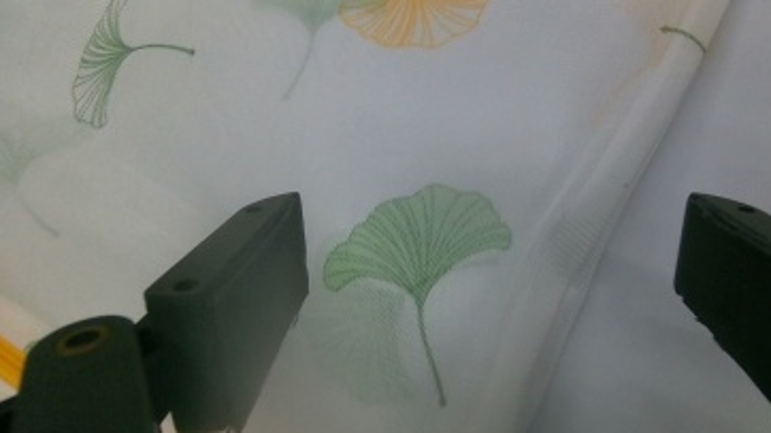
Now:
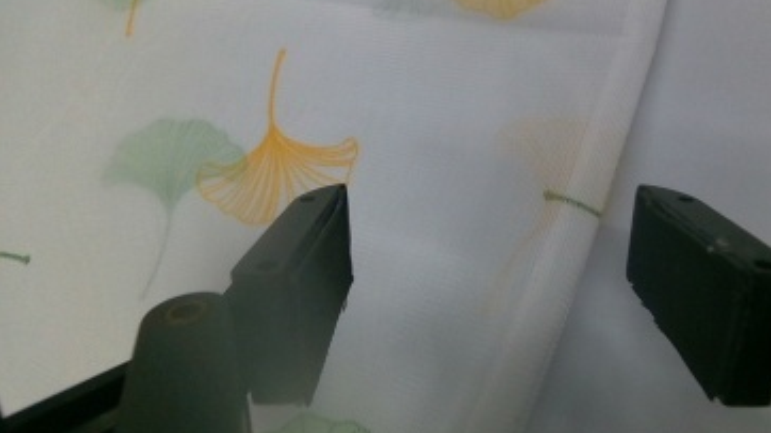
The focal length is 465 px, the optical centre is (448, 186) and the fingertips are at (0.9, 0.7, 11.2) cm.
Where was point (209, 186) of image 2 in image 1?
[351, 15]
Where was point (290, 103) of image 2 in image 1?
out of view
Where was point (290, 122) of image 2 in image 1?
out of view
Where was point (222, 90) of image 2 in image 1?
out of view
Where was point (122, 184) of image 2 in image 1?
[271, 8]
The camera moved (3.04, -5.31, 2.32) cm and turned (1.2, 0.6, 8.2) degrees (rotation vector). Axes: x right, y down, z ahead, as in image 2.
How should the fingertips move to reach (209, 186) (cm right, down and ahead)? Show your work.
In image 1: (351, 15)
Lens distortion: small
Without the rotation = (351, 15) rotated by (-1.2, -0.6, -8.2) degrees = (324, 41)
Parallax in y = 41 - 186 = -145 px
Pixels from centre = 41 - 186 = -145 px
Depth = (focal length · move down - pixels from centre · move ahead) / parallax = (465 · (-5.31) - (-145) · 2.32) / (-145) = (-2469.15 - (-336.4)) / (-145) = -2132.75 / (-145) = 14.7 cm
Right of the camera = (x - centre x) · depth / focal length = (209 - 448) · 14.7 / 465 = -7.6 cm
Down from the camera = (y - centre y) · depth / focal length = (186 - 186) · 14.7 / 465 = 0.0 cm
From the fingertips = (right, down, depth) - fingertips = (-7.6, 0.0, 14.7) - (0.9, 0.7, 11.2) = (-8.5, -0.7, 3.5) cm
Would closing now pinch that exact spot? no
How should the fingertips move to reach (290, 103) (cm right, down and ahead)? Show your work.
In image 1: out of view, so can't triangulate
Estimated depth ≈ 15.0 cm
Right of the camera = (x - centre x) · depth / focal length = (290 - 448) · 15.0 / 465 = -5.1 cm
Down from the camera = (y - centre y) · depth / focal length = (103 - 186) · 15.0 / 465 = -2.7 cm
From the fingertips = (right, down, depth) - fingertips = (-5.1, -2.7, 15.0) - (0.9, 0.7, 11.2) = (-6.0, -3.4, 3.8) cm
Would closing now pinch that exact spot? no
